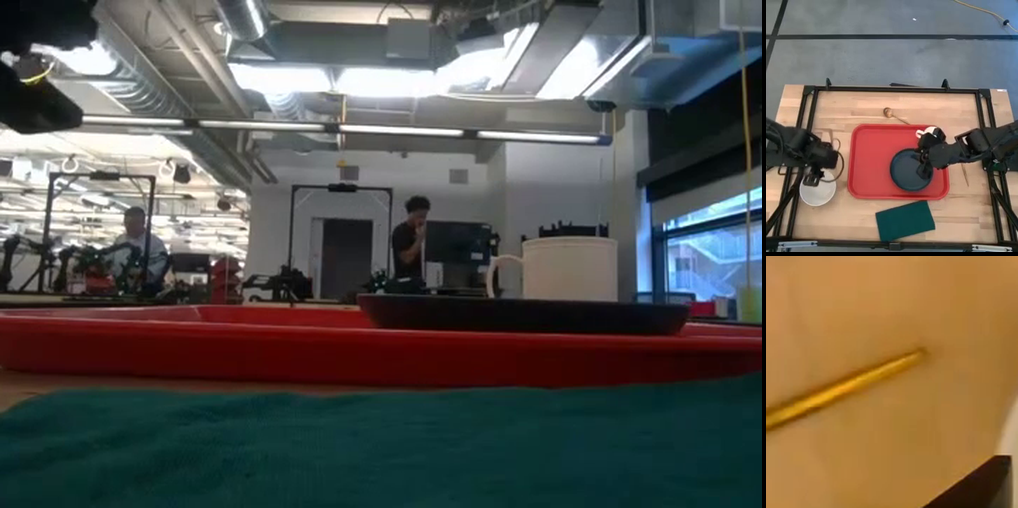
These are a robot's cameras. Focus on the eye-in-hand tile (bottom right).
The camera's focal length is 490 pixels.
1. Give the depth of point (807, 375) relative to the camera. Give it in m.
Somewhere near 0.220 meters.
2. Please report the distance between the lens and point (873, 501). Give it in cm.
22.8 centimeters from the camera.
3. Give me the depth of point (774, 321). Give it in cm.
21.7 centimeters.
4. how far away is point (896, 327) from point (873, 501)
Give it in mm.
Approximately 78 millimeters.
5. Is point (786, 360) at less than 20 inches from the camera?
Yes
